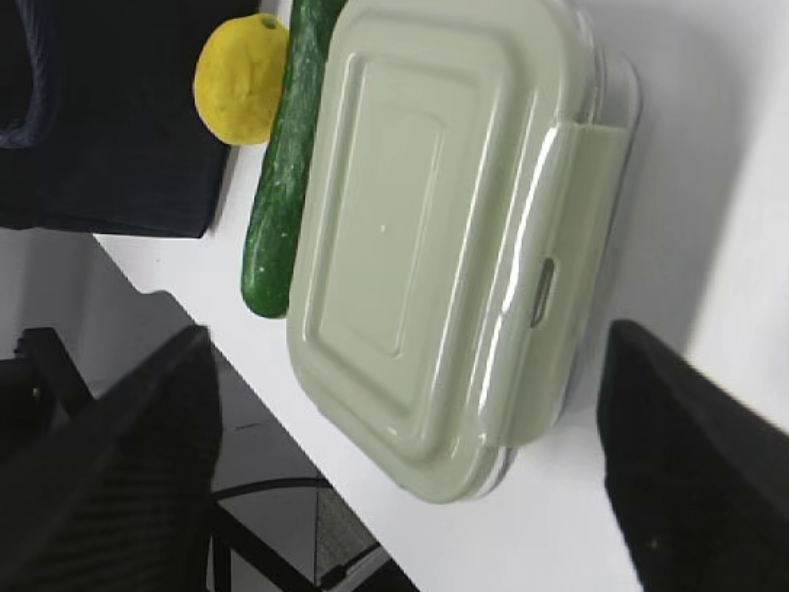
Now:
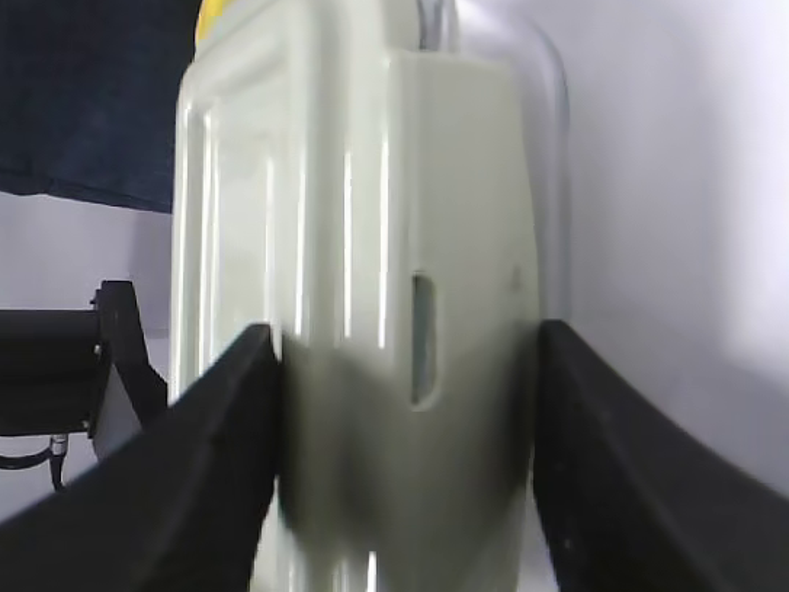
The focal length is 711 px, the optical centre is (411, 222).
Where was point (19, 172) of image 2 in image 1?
[30, 205]
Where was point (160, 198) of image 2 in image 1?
[146, 222]
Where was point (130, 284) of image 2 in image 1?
[51, 330]
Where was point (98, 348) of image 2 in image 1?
[36, 391]
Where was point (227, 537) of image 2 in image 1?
on the gripper
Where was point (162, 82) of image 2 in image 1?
[156, 121]
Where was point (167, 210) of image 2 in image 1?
[151, 232]
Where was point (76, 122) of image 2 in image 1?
[82, 159]
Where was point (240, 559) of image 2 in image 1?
on the gripper
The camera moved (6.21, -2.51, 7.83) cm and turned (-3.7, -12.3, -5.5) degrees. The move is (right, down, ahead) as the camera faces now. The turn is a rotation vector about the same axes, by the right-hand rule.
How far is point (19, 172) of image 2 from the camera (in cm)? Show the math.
In image 1: (30, 205)
Lens distortion: small
Without the rotation = (30, 205) rotated by (3.7, 12.3, 5.5) degrees = (212, 135)
Shift in x = 212 − 19 = 193 px
Pixels from centre = 212 − 411 = -199 px
Depth = (focal length × move right − pixels from centre × move ahead) ÷ shift = (711 × 6.21 − (-199) × 7.83) ÷ 193 = (4415.31 − (-1558.17)) ÷ 193 = 5973.48 ÷ 193 = 31.0 cm
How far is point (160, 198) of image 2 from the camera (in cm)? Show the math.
In image 1: (146, 222)
Lens distortion: small
Without the rotation = (146, 222) rotated by (3.7, 12.3, 5.5) degrees = (312, 160)
Shift in x = 312 − 160 = 152 px
Pixels from centre = 312 − 411 = -99 px
Depth = (focal length × move right − pixels from centre × move ahead) ÷ shift = (711 × 6.21 − (-99) × 7.83) ÷ 152 = (4415.31 − (-775.17)) ÷ 152 = 5190.48 ÷ 152 = 34.1 cm
